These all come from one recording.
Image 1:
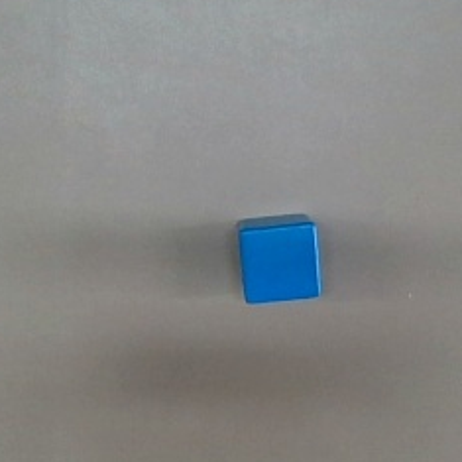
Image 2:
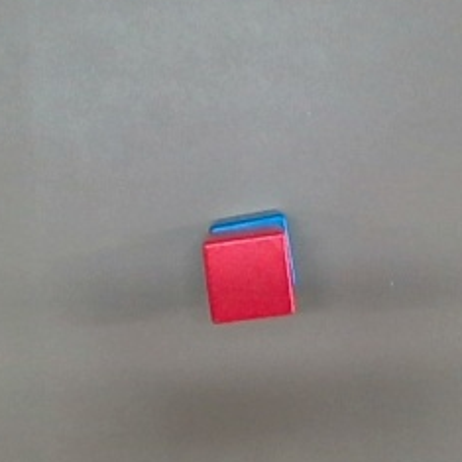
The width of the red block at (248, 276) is 1.9 inches.
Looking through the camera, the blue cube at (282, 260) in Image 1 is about 19.4 inches away.
